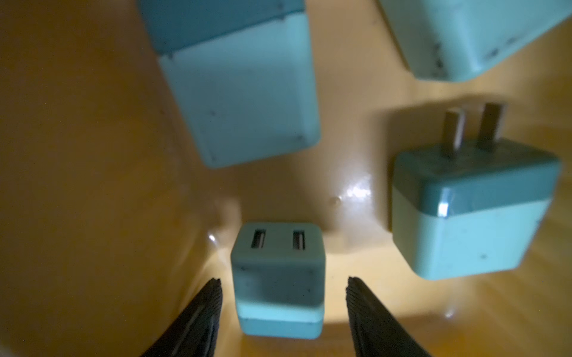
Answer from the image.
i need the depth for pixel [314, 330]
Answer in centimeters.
That's 9.1 cm.

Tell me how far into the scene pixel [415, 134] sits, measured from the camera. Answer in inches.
Depth: 3.2 in.

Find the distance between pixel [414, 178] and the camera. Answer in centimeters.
7.2 cm.

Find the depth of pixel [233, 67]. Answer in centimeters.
It's 5.3 cm away.

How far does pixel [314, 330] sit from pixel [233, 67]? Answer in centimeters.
That's roughly 10.4 cm.

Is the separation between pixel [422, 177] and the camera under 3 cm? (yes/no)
No.

